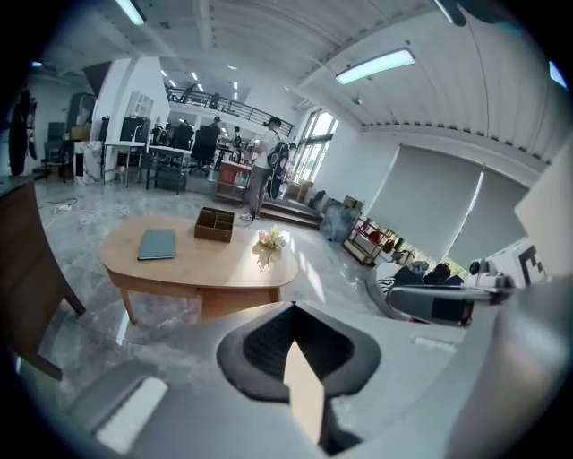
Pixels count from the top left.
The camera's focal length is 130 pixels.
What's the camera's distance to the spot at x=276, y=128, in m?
Roughly 1.71 m from the viewpoint.
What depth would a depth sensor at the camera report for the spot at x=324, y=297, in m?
The depth is 1.21 m.
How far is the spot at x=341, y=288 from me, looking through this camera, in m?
1.42 m.
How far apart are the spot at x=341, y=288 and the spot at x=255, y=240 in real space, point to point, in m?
That's roughly 1.16 m.
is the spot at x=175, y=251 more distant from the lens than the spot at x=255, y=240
No.
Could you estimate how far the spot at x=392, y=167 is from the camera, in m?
It's roughly 2.18 m from the lens.
